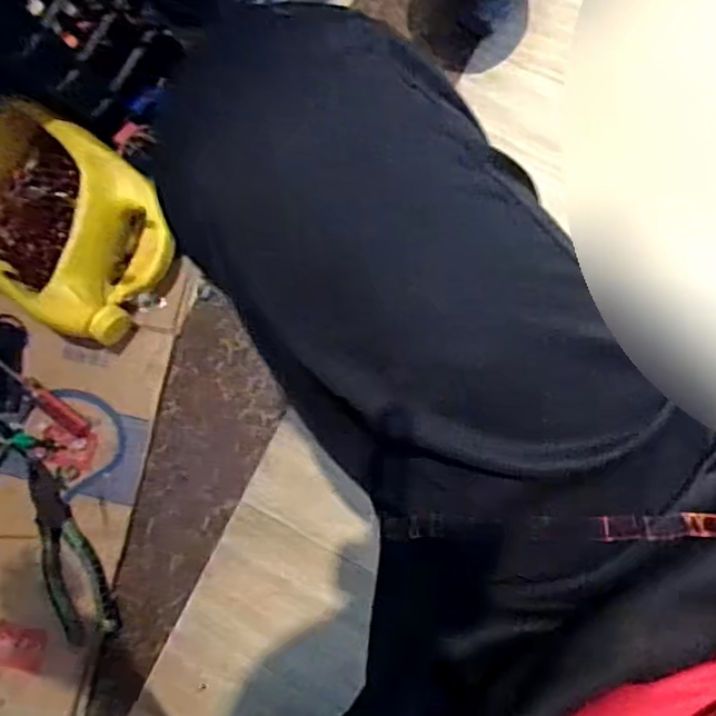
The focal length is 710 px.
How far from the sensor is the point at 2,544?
77.0 cm

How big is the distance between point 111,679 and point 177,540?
0.15 metres

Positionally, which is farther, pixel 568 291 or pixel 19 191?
pixel 19 191

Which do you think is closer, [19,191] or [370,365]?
[370,365]

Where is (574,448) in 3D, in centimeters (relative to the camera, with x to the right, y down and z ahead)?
(9.4, 4.0, 30.0)

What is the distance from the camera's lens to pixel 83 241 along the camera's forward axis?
76.7cm

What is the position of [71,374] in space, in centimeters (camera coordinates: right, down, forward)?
(-30.7, 2.0, 81.2)

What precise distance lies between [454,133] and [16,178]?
72.3 centimetres

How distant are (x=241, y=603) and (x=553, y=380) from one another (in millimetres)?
548

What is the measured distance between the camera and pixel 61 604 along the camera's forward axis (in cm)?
74.6

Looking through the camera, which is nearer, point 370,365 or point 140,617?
point 370,365

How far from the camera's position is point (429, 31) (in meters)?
0.83

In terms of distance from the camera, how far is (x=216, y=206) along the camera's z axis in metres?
0.29

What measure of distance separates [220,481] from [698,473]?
1.858 feet

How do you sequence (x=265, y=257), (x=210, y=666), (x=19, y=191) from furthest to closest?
(x=19, y=191), (x=210, y=666), (x=265, y=257)

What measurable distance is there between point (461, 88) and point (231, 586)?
0.59 metres

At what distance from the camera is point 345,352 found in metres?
0.30

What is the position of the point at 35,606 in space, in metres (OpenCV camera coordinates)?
(-0.335, 0.262, 0.769)

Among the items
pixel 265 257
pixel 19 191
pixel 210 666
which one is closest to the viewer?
pixel 265 257

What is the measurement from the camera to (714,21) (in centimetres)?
90.6

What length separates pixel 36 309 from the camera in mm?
786

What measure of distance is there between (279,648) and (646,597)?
1.755 feet

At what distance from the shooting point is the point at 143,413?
0.80 metres
